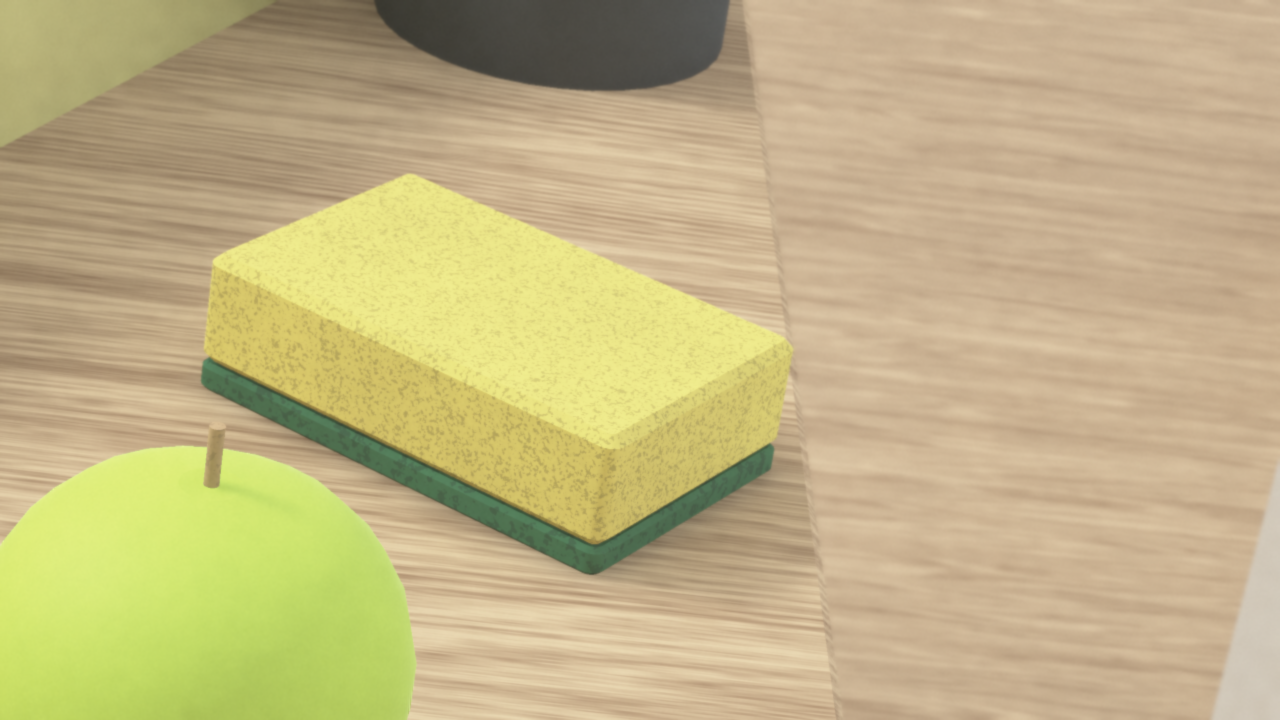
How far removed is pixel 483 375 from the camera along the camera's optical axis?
0.667 meters

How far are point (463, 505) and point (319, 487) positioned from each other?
11.7 centimetres

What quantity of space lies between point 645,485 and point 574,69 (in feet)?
0.717

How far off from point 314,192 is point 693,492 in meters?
0.149

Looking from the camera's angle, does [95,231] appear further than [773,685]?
Yes

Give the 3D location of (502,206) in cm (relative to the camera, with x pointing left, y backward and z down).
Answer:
(3.1, -80.3, -3.4)

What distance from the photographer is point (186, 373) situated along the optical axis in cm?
71.2

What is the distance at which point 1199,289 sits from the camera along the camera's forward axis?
2600 millimetres

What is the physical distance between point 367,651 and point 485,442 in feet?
0.425

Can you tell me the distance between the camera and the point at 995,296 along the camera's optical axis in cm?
253.9

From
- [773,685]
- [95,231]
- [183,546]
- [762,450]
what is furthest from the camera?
[95,231]

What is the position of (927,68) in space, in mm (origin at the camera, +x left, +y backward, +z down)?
(-231, -2901, -234)

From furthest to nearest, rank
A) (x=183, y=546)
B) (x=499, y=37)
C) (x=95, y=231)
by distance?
(x=499, y=37)
(x=95, y=231)
(x=183, y=546)

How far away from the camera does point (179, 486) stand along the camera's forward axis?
54.5 cm

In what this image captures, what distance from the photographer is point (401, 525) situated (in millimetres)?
672

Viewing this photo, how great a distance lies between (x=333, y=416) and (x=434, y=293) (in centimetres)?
3.1

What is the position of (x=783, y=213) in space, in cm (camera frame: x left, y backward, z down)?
(-10.4, -261.1, -10.6)

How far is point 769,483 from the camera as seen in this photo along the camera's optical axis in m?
0.707

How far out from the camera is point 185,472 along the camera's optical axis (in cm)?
54.9

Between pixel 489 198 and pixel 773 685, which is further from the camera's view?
pixel 489 198

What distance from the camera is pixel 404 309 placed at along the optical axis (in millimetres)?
686

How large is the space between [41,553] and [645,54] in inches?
14.00

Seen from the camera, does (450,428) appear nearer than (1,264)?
Yes
